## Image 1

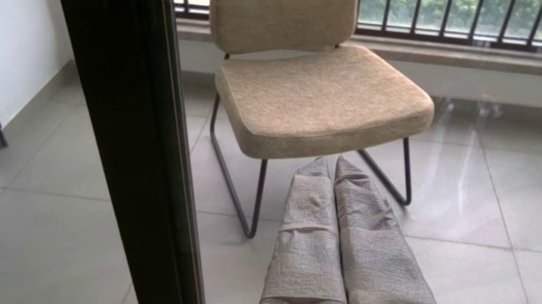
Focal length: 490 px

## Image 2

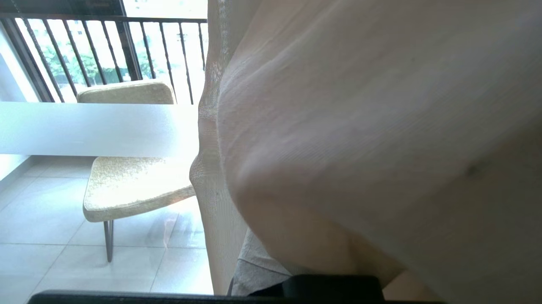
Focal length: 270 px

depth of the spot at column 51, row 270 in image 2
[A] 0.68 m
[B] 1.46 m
[B] 1.46 m

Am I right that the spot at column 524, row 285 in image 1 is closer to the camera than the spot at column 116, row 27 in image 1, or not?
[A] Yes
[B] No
[B] No

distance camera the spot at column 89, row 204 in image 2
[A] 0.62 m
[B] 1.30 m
[B] 1.30 m

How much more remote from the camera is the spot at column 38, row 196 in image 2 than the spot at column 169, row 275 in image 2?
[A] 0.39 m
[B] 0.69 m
[A] 0.39 m

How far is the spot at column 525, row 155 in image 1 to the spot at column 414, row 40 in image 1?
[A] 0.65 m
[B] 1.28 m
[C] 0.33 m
[A] 0.65 m

